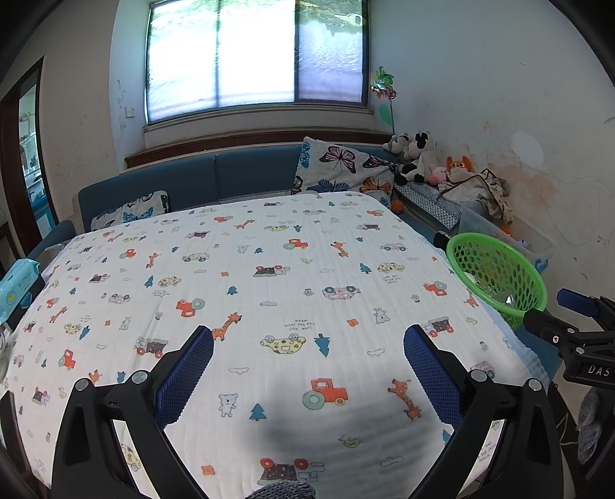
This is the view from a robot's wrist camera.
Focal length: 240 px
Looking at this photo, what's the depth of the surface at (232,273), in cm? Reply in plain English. 36.5 cm or so.
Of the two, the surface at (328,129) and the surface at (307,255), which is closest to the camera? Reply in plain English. The closer one is the surface at (307,255).
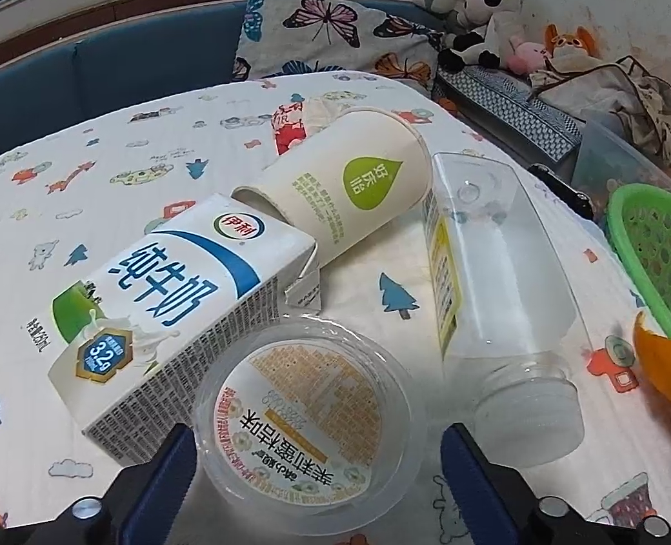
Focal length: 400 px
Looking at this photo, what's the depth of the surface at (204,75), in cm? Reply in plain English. 98.7 cm or so.
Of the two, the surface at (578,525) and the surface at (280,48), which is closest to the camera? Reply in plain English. The closer one is the surface at (578,525).
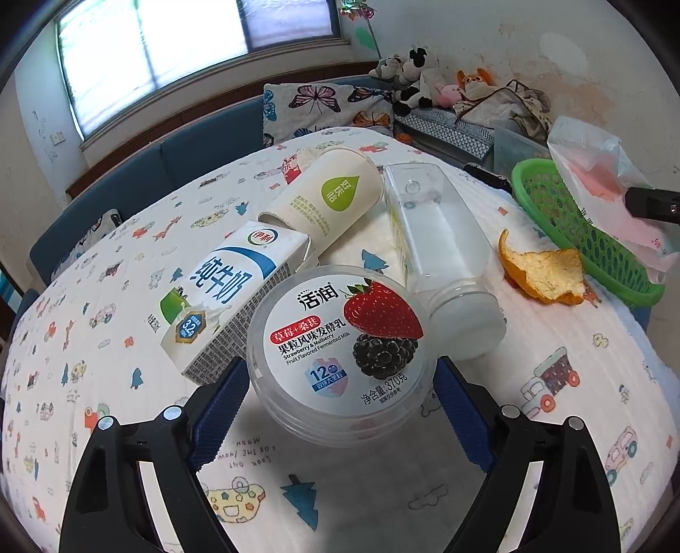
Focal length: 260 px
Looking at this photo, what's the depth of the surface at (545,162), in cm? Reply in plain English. 26.8 cm or so.
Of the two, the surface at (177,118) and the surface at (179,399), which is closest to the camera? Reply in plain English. The closer one is the surface at (179,399).
